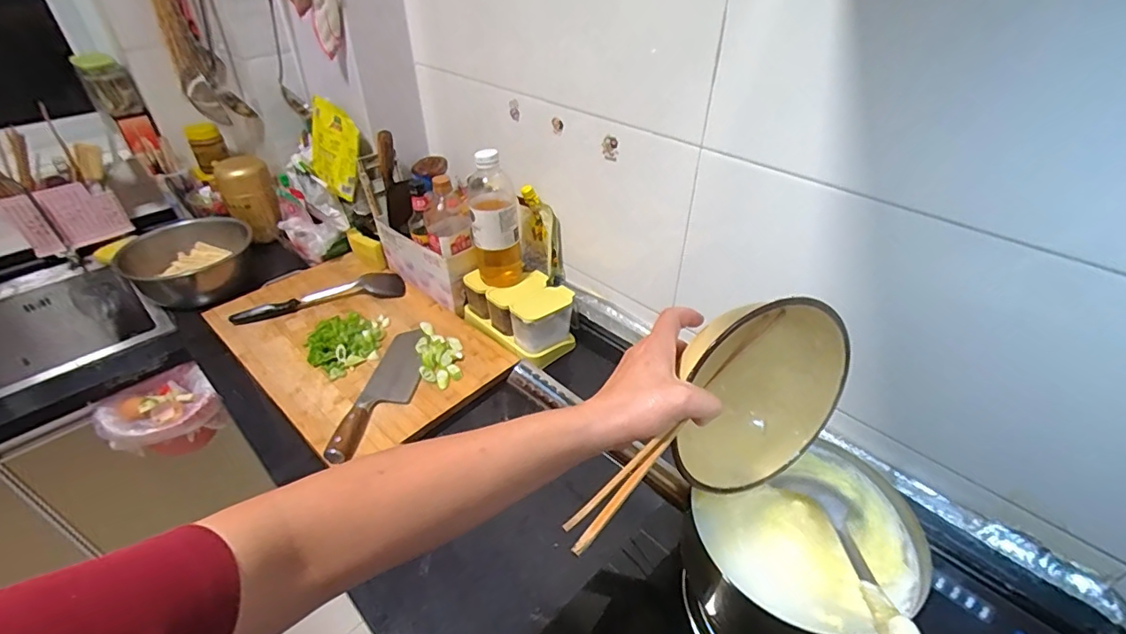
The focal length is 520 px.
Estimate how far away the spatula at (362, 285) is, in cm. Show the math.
Opposite edges: (229, 316), (406, 286)
Actual span ≈ 36.4 cm
Apparent span = sqrt((406 - 229)^2 + (316 - 286)^2) = 180 px
Depth = focal length * actual span / apparent span = 520 * 36.4 / 180 = 105.2 cm
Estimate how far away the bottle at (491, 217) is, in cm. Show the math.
Opposite edges: (483, 149), (506, 287)
Actual span ≈ 24.8 cm
Apparent span = sqrt((506 - 483)^2 + (287 - 149)^2) = 140 px
Depth = focal length * actual span / apparent span = 520 * 24.8 / 140 = 92.1 cm
